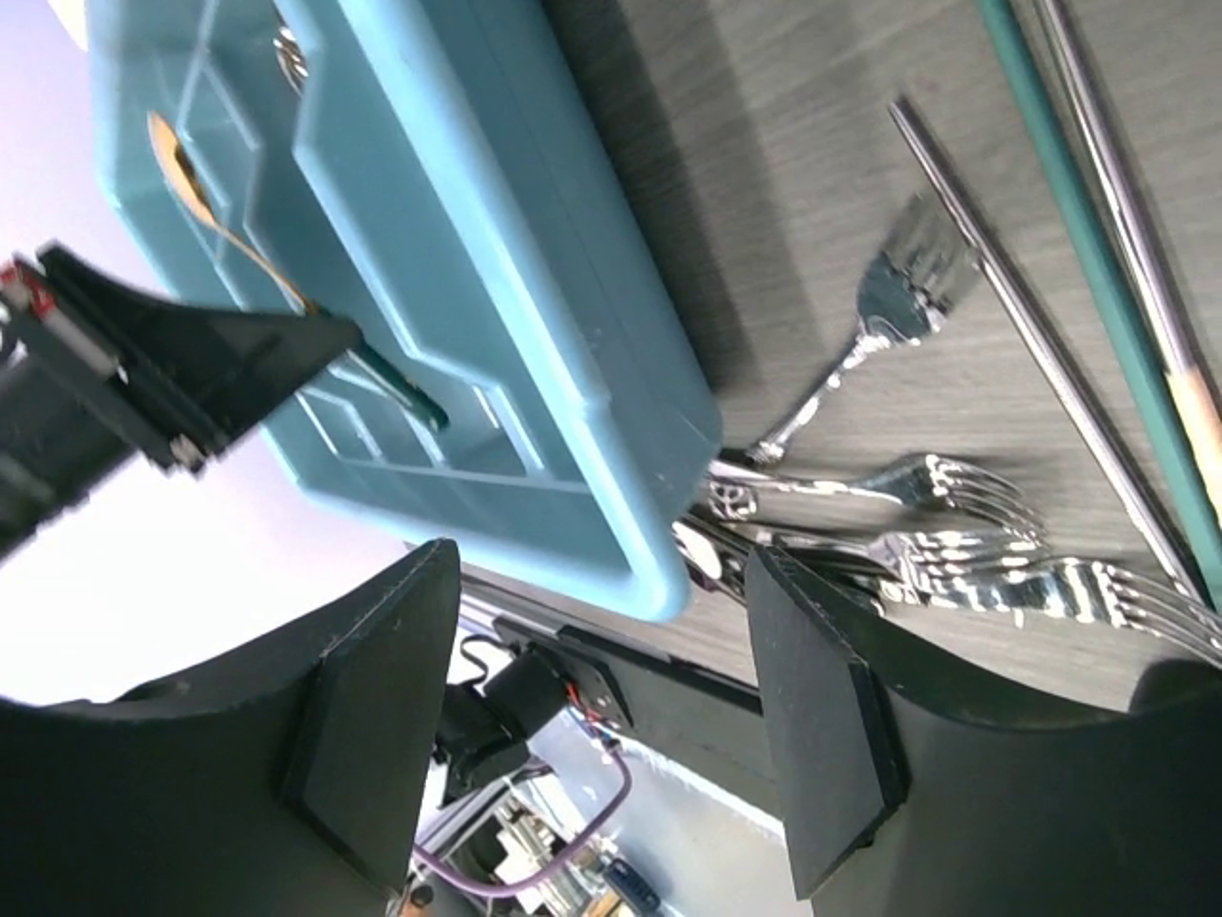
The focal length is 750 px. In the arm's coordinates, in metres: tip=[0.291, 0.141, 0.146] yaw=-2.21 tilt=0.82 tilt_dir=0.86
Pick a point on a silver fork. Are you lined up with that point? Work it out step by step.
Silver fork: at (919, 276)
Where the gripper would land if lowered vertically: (944, 291)
Gap right in the image ≈ -0.008 m
Gap up in the image ≈ 0.001 m
Image right, in the arm's axes = (cos(yaw), sin(yaw)) = (cos(-2.21), sin(-2.21)) = (-0.597, -0.803)
Image up, in the arm's axes = (-sin(yaw), cos(yaw)) = (0.803, -0.597)
Move = gap right · image right + gap up · image up = -0.008 · (-0.597, -0.803) + 0.001 · (0.803, -0.597) = (0.006, 0.006) m
Target = tip + move = (0.291, 0.141) + (0.006, 0.006) = (0.297, 0.147) m
Length of the move = √(0.006² + 0.006²) = 0.008 m
Lined up (within 0.02 m)? 0.008 < 0.02, so yes
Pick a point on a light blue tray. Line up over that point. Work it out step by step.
Light blue tray: at (337, 186)
Where the gripper would land if lowered vertically: (944, 291)
Gap right in the image ≈ -0.202 m
Gap up in the image ≈ -0.017 m, ignoring height (the point only appears above the landing spot because of the viewpoint)
Image right, in the arm's axes = (cos(yaw), sin(yaw)) = (cos(-2.21), sin(-2.21)) = (-0.597, -0.803)
Image up, in the arm's axes = (-sin(yaw), cos(yaw)) = (0.803, -0.597)
Move = gap right · image right + gap up · image up = -0.202 · (-0.597, -0.803) + (-0.017) · (0.803, -0.597) = (0.107, 0.172) m
Target = tip + move = (0.291, 0.141) + (0.107, 0.172) = (0.398, 0.313) m
Length of the move = √(0.107² + 0.172²) = 0.203 m
Lined up to begin with (within 0.02 m)? 0.203 ≥ 0.02, so no
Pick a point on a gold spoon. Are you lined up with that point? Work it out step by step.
Gold spoon: at (388, 373)
Where the gripper would land if lowered vertically: (944, 291)
Gap right in the image ≈ -0.226 m
Gap up in the image ≈ -0.132 m
Image right, in the arm's axes = (cos(yaw), sin(yaw)) = (cos(-2.21), sin(-2.21)) = (-0.597, -0.803)
Image up, in the arm's axes = (-sin(yaw), cos(yaw)) = (0.803, -0.597)
Move = gap right · image right + gap up · image up = -0.226 · (-0.597, -0.803) + (-0.132) · (0.803, -0.597) = (0.029, 0.260) m
Target = tip + move = (0.291, 0.141) + (0.029, 0.260) = (0.320, 0.401) m
Length of the move = √(0.029² + 0.260²) = 0.262 m
Lined up (within 0.02 m)? 0.262 ≥ 0.02, so no
